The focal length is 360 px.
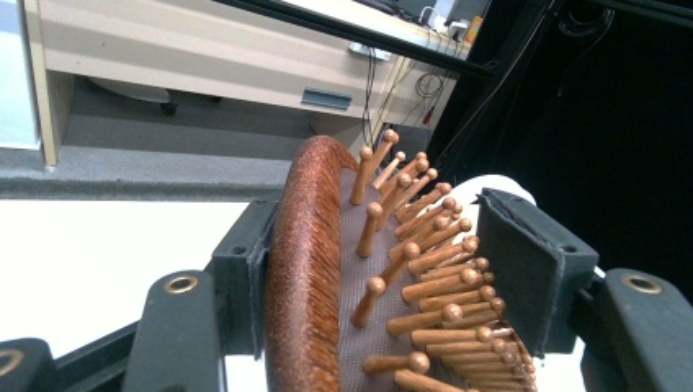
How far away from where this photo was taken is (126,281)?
9.12 inches

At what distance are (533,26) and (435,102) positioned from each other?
21.42 inches

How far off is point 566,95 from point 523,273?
1.439m

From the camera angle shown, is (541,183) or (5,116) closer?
(5,116)

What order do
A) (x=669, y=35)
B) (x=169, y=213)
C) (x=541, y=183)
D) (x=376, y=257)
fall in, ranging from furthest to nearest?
(x=541, y=183) → (x=669, y=35) → (x=169, y=213) → (x=376, y=257)

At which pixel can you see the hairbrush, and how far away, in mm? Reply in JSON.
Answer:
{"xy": [306, 276], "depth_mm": 66}

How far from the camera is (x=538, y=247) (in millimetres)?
79

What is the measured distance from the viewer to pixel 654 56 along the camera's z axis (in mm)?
1026

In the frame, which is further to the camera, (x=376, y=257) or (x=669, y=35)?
(x=669, y=35)

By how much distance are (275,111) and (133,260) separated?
1.912 m

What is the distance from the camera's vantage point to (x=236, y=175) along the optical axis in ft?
4.711

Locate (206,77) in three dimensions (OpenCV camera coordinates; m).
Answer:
(-0.470, -0.397, 1.180)

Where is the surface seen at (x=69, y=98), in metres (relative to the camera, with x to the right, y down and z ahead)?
(-1.073, -0.377, 1.357)

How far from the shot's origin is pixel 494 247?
0.094 meters

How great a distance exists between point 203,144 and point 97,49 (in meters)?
0.565

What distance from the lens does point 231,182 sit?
1392mm

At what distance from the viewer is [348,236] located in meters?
0.099

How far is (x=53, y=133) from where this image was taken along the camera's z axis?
1.093m
